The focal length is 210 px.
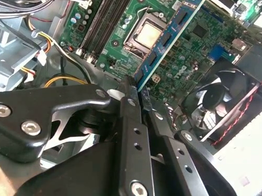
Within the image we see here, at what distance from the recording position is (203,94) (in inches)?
11.99

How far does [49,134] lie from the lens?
0.075 meters

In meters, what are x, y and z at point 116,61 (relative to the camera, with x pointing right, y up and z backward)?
(-0.024, 0.062, -0.349)

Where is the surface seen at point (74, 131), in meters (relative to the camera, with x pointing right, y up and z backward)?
(-0.030, -0.018, -0.108)

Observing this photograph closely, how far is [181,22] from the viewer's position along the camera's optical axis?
0.474 feet

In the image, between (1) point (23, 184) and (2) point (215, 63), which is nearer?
(1) point (23, 184)

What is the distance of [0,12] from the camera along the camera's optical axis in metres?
0.228

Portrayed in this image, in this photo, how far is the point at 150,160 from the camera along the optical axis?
8.1 cm

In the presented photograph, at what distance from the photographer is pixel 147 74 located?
15.6 centimetres

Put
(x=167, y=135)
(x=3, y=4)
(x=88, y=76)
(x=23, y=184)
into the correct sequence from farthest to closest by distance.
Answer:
(x=88, y=76)
(x=3, y=4)
(x=167, y=135)
(x=23, y=184)

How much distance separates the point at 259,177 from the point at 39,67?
568mm

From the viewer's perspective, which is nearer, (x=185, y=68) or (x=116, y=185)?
(x=116, y=185)

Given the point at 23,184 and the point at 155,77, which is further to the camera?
the point at 155,77

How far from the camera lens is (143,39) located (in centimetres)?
32.8

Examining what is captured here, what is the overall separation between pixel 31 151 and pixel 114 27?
0.279m

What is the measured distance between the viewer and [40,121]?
7.7 centimetres

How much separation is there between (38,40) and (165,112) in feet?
0.836

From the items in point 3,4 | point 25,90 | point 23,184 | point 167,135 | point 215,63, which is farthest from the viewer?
point 215,63

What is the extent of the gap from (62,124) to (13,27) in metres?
0.232

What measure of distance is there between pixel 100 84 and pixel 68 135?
0.880 feet

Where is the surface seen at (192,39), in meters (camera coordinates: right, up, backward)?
(0.098, 0.093, -0.338)

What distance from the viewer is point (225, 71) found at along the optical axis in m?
0.287
